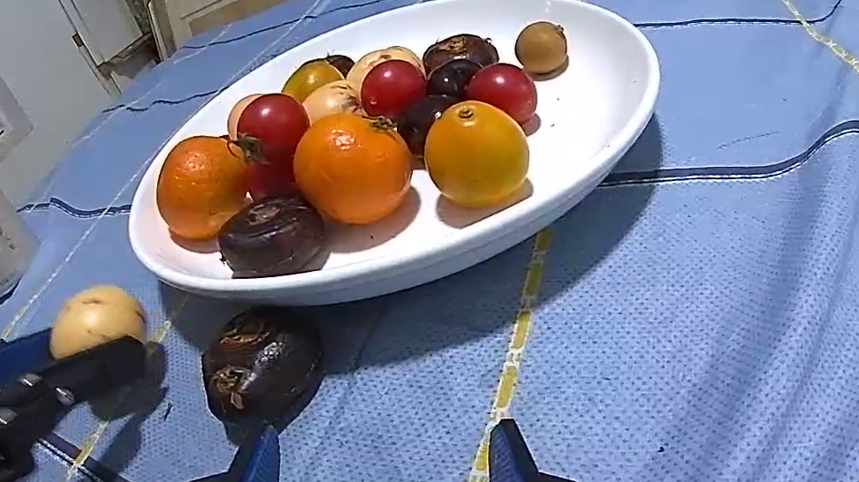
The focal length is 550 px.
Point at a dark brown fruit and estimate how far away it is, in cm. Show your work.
Location: (277, 234)
Endpoints: (217, 240), (324, 231)
Span in the image = √((324 − 217)² + (240 − 231)²) = 107 px
Actual span ≈ 4.0 cm
Depth = focal length × actual span / span in the image = 550 × 4.0 / 107 = 20.6 cm
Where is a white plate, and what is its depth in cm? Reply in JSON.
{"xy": [596, 107], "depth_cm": 21.7}
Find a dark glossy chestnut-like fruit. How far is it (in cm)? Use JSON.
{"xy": [453, 47], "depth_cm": 26.4}
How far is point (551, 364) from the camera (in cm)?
15.4
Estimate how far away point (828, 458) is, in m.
0.098
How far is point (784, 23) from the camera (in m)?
0.241
